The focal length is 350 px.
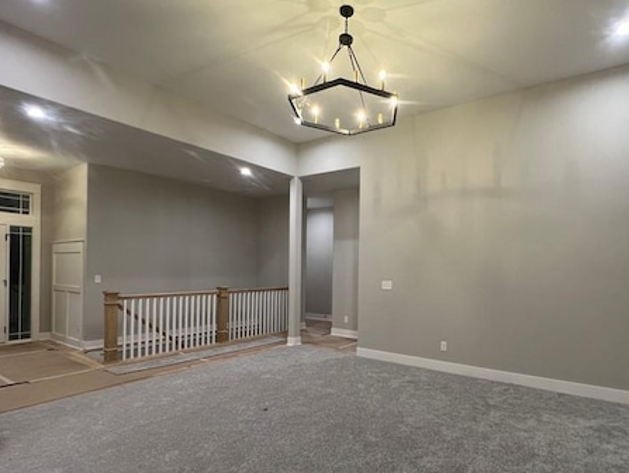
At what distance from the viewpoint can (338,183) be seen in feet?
21.8

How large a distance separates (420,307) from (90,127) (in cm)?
452

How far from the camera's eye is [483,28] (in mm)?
3020

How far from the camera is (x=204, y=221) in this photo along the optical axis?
7.95 metres

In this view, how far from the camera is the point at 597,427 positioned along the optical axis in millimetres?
2456

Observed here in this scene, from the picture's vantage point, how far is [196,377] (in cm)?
435

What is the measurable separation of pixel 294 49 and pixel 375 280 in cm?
303

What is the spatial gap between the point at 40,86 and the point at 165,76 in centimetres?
111

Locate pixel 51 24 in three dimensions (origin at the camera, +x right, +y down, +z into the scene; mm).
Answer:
(-2203, -1783, 3660)

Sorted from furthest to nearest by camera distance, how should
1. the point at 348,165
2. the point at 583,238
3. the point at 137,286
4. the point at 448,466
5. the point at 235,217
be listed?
the point at 235,217, the point at 137,286, the point at 348,165, the point at 583,238, the point at 448,466

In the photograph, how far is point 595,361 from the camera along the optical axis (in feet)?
10.2

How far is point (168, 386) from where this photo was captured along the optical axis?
4076mm

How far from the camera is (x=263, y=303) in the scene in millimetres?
6966

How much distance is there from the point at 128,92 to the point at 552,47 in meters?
4.41

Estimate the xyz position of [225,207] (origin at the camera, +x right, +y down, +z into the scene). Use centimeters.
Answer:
(-186, -57, 830)

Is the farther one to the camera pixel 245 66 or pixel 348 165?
pixel 348 165

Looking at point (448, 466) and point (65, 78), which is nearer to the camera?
point (448, 466)

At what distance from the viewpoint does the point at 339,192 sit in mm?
7186

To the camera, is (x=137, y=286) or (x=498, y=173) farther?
(x=137, y=286)

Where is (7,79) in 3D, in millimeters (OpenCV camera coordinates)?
(-2613, -1324, 3717)

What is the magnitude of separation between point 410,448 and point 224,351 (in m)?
3.97

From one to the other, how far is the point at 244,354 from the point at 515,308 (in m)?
3.98

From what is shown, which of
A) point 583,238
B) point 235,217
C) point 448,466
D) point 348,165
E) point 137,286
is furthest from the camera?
point 235,217
